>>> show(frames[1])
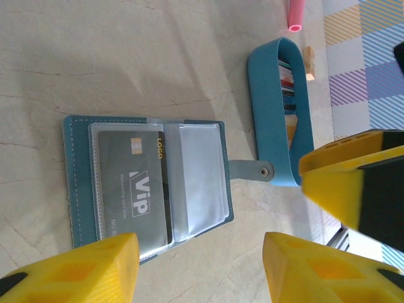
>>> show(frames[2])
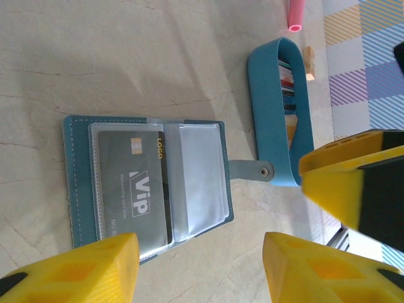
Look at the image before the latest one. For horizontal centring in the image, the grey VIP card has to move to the right.
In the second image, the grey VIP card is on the left.
